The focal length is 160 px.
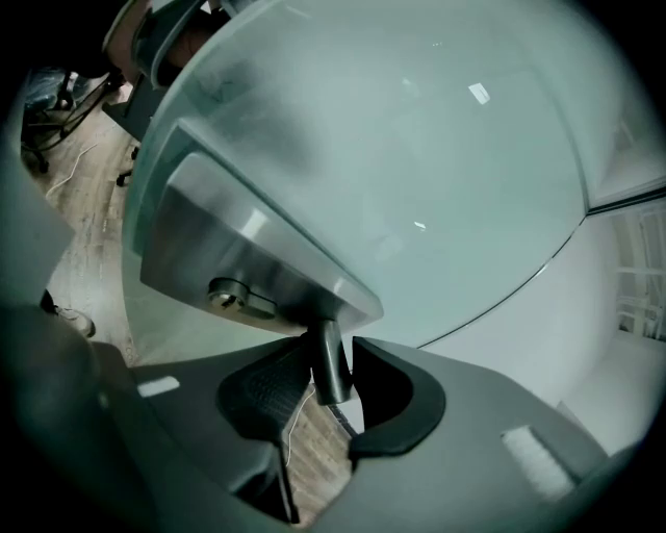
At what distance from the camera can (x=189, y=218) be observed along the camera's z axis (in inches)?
1.89
